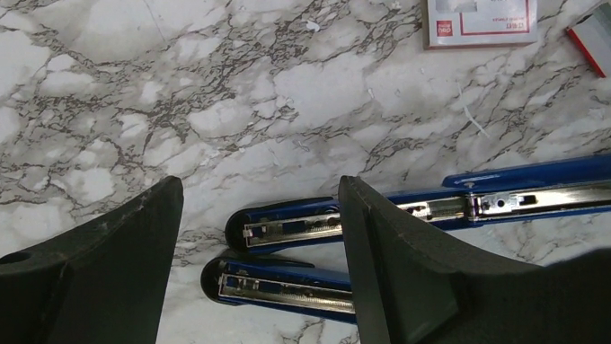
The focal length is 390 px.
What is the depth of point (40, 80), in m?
0.249
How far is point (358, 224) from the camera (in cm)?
11.6
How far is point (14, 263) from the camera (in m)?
0.068
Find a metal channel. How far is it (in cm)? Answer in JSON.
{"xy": [239, 287], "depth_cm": 22.1}
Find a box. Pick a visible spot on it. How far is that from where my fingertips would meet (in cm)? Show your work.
Where the fingertips would meet: pixel (262, 184), depth ≈ 14.9 cm
Box: pixel (480, 14), depth ≈ 23.9 cm
Ahead = object depth − fingertip depth = 23.9 − 14.9 = 9.0 cm
Right of the fingertips ≈ 13.0 cm
Down from the fingertips ≈ -9.4 cm
Straight-line distance = √(ahead² + right² + down²) = √(9.0² + 13.0² + (-9.4)²) = 18.4 cm
